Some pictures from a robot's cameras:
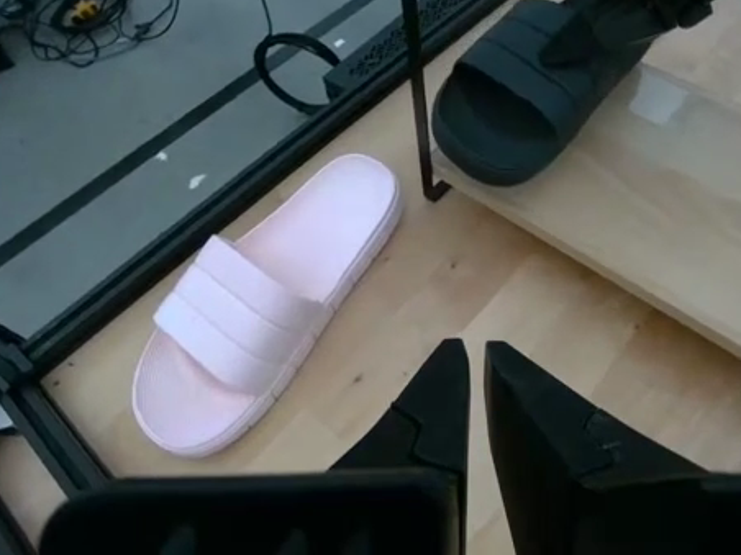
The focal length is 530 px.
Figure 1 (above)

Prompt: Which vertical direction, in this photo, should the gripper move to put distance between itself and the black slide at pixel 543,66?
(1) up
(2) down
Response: 2

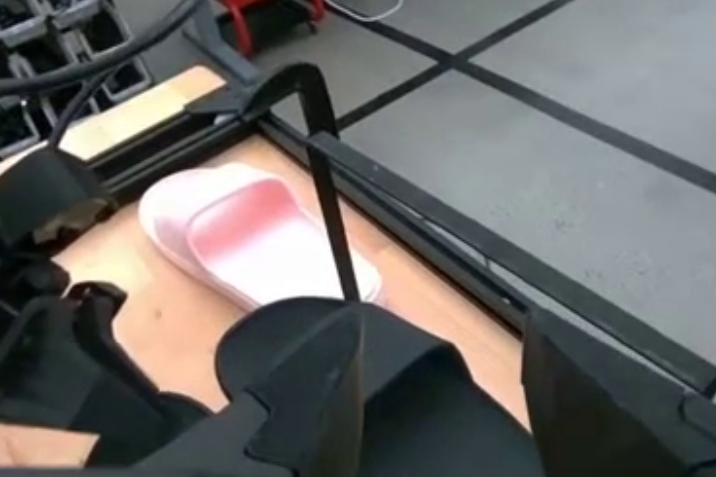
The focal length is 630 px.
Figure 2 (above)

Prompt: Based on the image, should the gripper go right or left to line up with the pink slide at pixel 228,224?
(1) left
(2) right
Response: 1

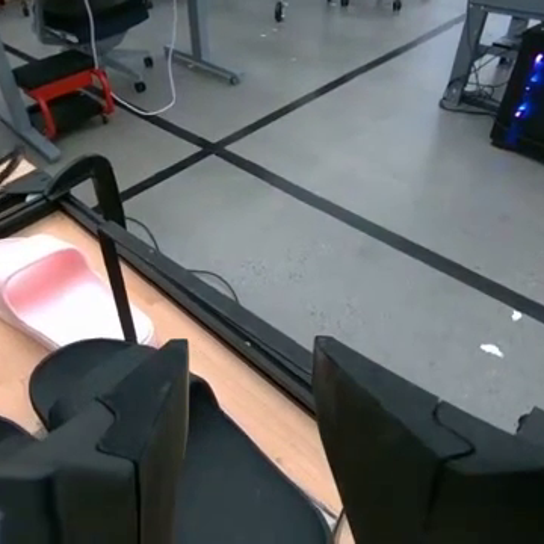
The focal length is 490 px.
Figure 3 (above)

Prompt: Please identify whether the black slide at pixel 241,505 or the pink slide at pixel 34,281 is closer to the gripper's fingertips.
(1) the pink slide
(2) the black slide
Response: 2

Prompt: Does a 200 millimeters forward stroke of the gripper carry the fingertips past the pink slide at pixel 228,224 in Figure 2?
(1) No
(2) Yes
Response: 1

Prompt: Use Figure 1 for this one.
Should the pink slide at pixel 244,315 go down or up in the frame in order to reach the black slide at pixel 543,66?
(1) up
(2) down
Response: 1

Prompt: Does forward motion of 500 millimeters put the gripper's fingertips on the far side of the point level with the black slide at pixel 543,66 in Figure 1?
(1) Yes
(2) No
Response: 1

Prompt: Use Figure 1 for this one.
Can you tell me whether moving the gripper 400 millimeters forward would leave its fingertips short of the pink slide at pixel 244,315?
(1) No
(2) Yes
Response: 1

